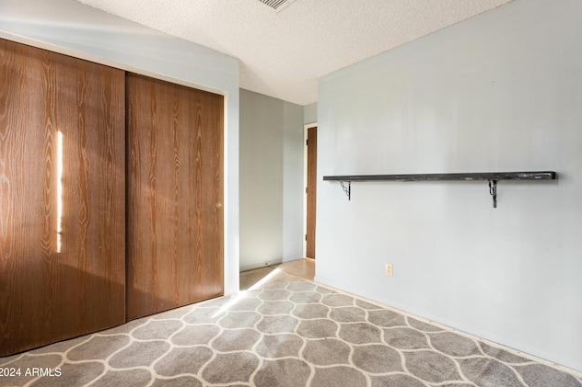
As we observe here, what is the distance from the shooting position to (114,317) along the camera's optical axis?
7.29ft

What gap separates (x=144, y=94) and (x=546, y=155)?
9.99 ft

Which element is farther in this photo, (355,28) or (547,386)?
(355,28)

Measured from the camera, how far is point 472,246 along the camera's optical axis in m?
2.13

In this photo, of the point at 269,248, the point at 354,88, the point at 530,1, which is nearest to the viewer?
the point at 530,1

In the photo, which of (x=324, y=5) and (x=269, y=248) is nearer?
(x=324, y=5)

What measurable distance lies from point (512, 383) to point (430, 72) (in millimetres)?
2261

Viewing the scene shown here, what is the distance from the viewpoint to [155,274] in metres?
2.47

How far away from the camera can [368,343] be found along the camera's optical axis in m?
2.00

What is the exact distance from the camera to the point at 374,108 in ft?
9.08

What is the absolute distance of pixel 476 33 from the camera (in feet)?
6.97

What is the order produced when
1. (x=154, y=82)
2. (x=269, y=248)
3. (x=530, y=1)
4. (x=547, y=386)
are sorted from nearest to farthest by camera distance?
1. (x=547, y=386)
2. (x=530, y=1)
3. (x=154, y=82)
4. (x=269, y=248)

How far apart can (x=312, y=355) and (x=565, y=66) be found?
2.46 m

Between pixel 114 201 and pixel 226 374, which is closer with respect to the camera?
pixel 226 374

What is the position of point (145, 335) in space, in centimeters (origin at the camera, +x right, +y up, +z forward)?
(-110, -107, 211)

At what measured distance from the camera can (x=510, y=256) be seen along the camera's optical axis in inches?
77.1

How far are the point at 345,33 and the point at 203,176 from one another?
182cm

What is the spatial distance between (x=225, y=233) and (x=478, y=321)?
231 centimetres

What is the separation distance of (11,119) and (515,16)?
3469 mm

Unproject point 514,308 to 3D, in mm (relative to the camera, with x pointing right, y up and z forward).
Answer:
(1550, -799, 1937)

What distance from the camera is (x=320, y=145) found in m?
3.31

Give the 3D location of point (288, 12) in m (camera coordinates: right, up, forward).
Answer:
(-0.02, 1.36, 2.10)

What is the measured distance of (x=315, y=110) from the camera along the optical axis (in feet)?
14.0
